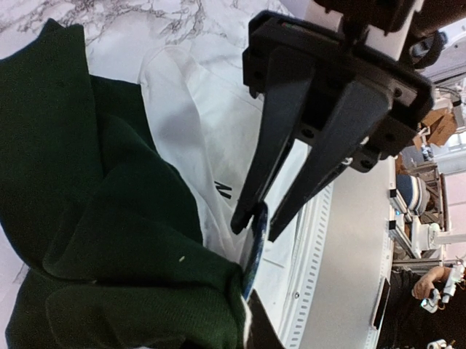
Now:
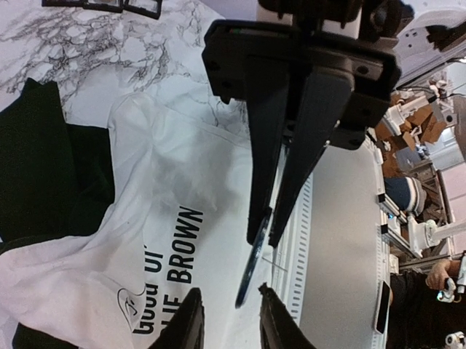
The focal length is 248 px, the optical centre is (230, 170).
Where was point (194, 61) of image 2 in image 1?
[231, 22]
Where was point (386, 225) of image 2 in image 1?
[394, 221]
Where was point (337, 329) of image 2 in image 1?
[340, 322]
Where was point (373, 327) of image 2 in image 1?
[370, 323]
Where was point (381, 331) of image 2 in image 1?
[377, 328]
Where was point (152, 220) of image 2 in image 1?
hidden
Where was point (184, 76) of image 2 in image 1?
[220, 37]
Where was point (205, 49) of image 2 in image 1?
moved
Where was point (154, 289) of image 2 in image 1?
hidden
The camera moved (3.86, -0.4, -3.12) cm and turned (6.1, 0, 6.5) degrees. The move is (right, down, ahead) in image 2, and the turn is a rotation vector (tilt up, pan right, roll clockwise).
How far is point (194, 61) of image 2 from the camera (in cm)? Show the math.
Same point in image 1: (231, 22)
Lens distortion: too large to triangulate
Depth ≈ 38.9 cm
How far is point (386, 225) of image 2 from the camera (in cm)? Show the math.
Same point in image 1: (394, 221)
Lens distortion: too large to triangulate
Depth ≈ 65.0 cm
